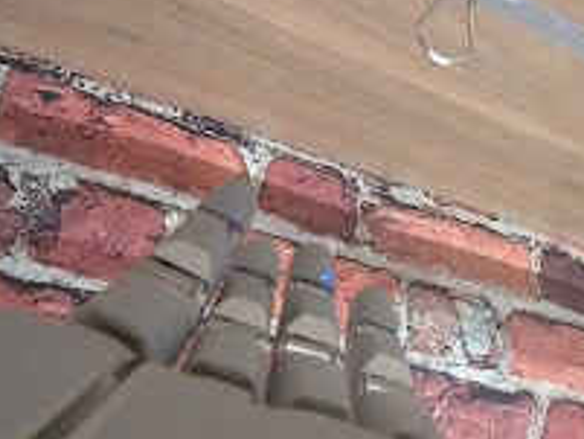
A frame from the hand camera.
Does the point at 367,33 appear deeper in the image than the point at 536,367? Reply YES or NO.
NO

For the point at 254,33 and the point at 498,411, which is farther from the camera?
The point at 498,411 is farther.

What's the range from the camera to the point at 106,199?
Looks like 47.3 cm.

